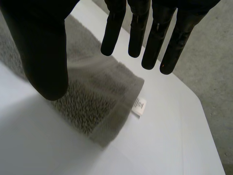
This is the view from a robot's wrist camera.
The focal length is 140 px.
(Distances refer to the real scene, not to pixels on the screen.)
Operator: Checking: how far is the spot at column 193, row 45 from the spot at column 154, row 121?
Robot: 18.0 in
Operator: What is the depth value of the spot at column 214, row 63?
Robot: 22.2 in
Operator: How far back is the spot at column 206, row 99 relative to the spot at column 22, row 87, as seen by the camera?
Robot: 18.9 in
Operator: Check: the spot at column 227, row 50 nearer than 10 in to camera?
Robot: no
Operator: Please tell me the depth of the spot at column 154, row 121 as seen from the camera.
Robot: 10.0 in
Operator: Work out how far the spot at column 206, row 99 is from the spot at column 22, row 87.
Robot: 27.2 in
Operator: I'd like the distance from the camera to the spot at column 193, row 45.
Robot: 22.4 in
